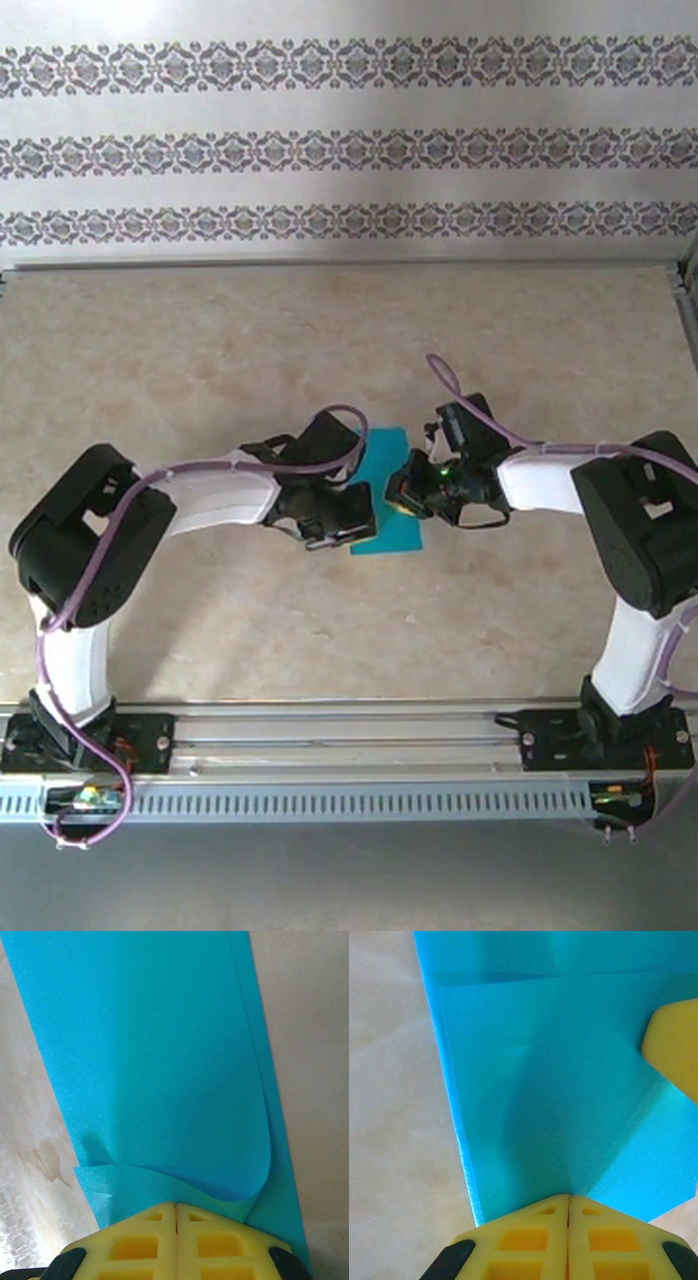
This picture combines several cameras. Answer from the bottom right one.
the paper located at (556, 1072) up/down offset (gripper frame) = 2 inches up.
